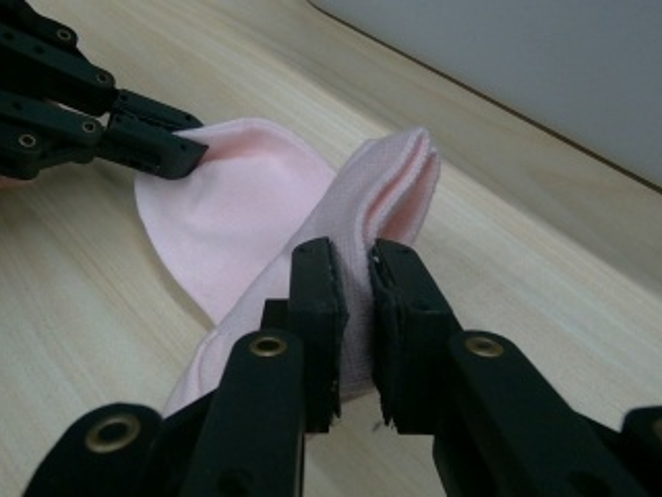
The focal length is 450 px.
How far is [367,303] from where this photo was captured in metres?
0.09

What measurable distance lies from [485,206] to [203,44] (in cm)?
17.6

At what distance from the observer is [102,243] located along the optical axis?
198 mm

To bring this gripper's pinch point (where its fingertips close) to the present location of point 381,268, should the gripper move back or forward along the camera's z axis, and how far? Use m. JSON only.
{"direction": "back", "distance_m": 0.023}

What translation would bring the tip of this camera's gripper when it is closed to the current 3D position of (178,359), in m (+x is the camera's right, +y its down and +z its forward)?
(-0.064, 0.037, 0.062)

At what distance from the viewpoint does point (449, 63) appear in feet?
0.71

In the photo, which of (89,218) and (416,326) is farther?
(89,218)

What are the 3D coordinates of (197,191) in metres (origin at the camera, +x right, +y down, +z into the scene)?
(-0.059, -0.025, 0.197)

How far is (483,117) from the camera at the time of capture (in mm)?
217

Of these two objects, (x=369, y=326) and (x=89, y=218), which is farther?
(x=89, y=218)

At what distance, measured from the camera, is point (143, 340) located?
178mm

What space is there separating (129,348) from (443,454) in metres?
0.14

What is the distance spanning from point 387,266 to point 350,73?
0.573 feet

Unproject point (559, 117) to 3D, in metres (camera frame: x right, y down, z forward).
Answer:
(0.098, -0.057, 0.197)

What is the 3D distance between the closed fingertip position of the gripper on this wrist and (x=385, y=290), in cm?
3.2

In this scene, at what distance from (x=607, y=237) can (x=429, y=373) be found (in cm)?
15.2

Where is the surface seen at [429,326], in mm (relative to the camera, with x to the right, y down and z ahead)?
(15, 12, 72)

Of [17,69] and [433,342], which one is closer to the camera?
[433,342]

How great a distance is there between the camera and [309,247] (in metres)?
0.09

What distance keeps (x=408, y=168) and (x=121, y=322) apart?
0.14m

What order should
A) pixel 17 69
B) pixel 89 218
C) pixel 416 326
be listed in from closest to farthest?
pixel 416 326, pixel 17 69, pixel 89 218

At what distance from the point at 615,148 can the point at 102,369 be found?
0.23 metres

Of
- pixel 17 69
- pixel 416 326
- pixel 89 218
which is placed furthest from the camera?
pixel 89 218

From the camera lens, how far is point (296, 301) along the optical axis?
0.08 metres

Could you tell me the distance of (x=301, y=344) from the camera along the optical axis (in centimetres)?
6.8

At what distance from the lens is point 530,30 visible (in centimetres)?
17.2

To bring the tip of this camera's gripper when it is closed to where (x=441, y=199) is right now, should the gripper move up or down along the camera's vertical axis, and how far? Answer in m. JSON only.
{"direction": "up", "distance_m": 0.028}
